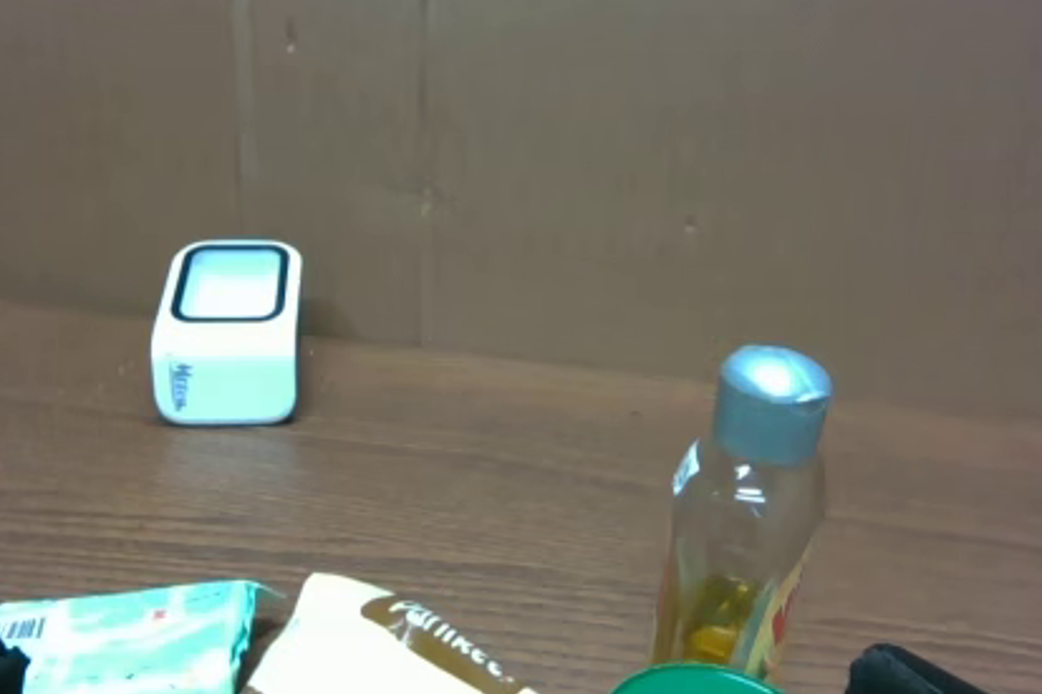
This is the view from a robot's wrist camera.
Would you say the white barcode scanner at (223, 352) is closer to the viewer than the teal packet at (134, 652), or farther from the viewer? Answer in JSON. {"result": "farther"}
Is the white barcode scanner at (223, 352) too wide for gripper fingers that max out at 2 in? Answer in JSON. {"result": true}
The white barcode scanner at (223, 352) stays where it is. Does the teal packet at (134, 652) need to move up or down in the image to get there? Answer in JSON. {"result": "up"}
